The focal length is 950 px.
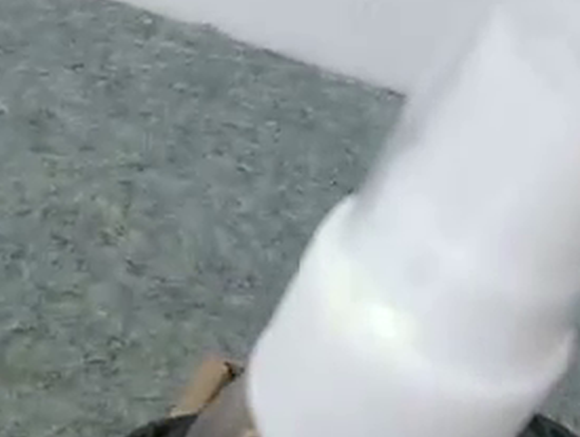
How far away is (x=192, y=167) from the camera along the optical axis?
404 millimetres

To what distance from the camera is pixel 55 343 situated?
344mm

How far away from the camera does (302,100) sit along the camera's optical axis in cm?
42.9

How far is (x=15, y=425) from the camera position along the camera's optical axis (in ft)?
1.051

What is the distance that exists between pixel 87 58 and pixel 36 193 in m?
0.083

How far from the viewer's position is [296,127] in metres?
0.419

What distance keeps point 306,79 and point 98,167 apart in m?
0.103

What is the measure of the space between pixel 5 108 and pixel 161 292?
0.118m

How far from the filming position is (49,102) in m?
0.421

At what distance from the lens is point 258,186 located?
1.306ft

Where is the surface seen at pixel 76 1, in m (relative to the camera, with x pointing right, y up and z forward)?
(-0.100, 0.103, 0.468)

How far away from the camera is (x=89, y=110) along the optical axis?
420mm

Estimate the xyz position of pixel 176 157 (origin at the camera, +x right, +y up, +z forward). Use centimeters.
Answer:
(-4.7, 2.6, 40.7)

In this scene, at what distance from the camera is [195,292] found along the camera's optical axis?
14.19 inches

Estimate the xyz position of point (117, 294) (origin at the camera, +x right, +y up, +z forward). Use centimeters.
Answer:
(-6.3, -2.8, 35.8)
